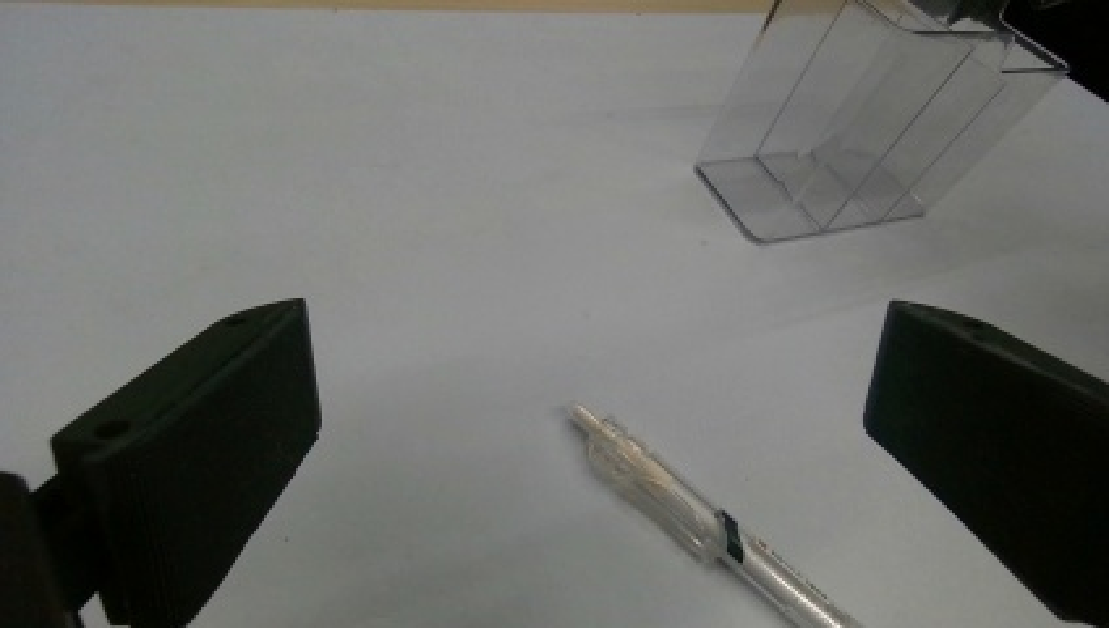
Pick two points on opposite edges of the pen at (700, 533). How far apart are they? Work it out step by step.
Actual size ~ 1.5 cm
Edge pixels: (687, 550), (719, 511)
Apparent size = sqrt((719 - 687)**2 + (550 - 511)**2) = 50 px
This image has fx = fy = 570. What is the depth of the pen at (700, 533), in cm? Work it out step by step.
Distance = focal length * actual size / apparent size = 570 * 1.5 / 50 = 17.1 cm
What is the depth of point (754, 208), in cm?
27.9
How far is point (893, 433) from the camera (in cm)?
8.9
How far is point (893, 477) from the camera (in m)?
0.200
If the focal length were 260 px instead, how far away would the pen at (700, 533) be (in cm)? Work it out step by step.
Distance = focal length * actual size / apparent size = 260 * 1.5 / 50 = 7.8 cm
